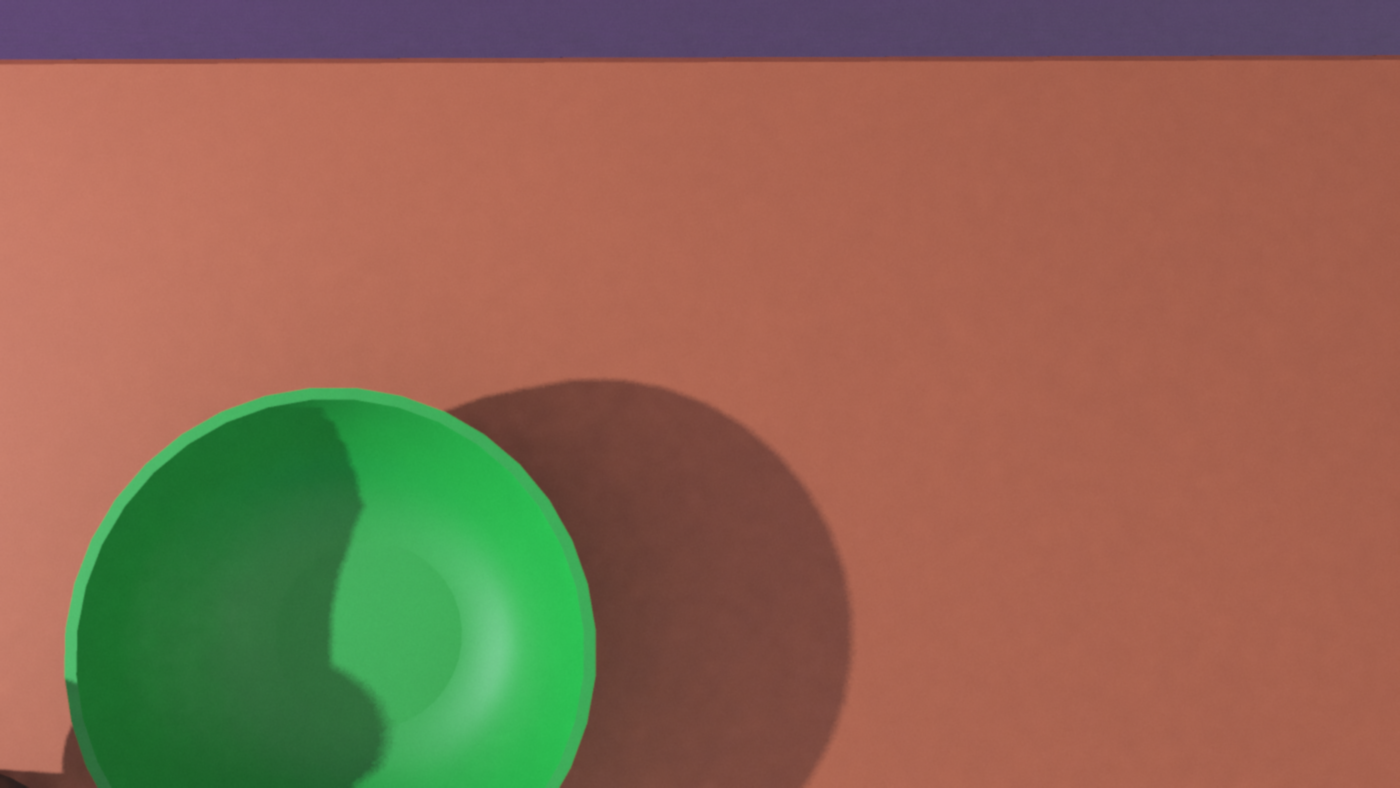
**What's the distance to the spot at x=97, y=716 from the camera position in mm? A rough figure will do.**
Close to 403 millimeters.

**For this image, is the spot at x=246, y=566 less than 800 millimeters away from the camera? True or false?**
True.

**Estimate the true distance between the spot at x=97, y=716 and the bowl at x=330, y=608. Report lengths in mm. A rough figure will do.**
It's about 68 millimeters.

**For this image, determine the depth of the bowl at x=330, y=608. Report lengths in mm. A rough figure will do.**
443 millimeters, roughly.

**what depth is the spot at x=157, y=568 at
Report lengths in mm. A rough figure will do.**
Approximately 423 millimeters.

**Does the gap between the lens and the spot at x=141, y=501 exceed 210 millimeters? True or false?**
True.

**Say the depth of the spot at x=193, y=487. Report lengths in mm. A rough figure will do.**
About 419 millimeters.

